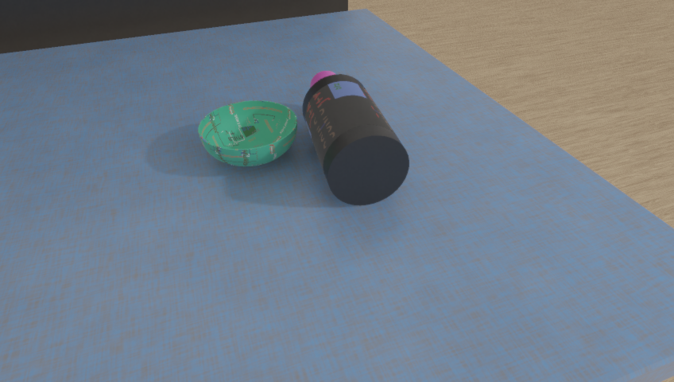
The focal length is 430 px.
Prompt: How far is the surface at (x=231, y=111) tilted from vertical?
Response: 7 degrees

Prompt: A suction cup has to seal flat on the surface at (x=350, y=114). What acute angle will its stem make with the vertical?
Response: 10 degrees

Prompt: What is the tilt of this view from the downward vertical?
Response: 51 degrees

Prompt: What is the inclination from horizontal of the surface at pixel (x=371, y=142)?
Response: 90 degrees

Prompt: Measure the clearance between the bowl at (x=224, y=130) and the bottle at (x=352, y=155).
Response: 0.7 cm

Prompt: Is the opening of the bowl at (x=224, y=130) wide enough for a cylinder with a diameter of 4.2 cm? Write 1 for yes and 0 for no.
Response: 1

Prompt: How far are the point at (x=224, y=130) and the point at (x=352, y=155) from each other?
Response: 15.2 cm

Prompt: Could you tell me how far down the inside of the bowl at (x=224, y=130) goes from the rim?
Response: 3.0 cm

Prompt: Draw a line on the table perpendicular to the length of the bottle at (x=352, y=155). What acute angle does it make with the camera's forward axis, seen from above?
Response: 77 degrees

